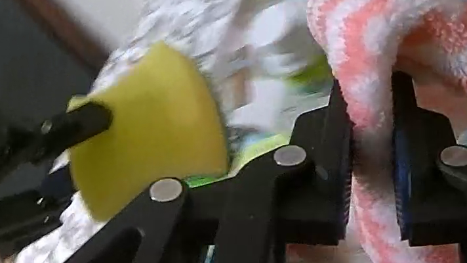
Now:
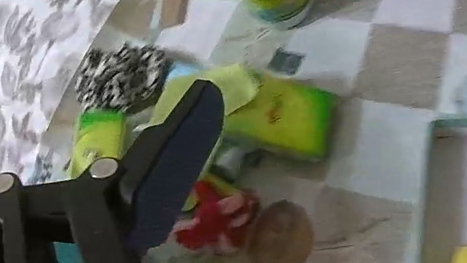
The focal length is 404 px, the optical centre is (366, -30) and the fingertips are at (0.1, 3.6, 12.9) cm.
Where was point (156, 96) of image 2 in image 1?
[235, 162]
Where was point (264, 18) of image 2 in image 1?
[307, 90]
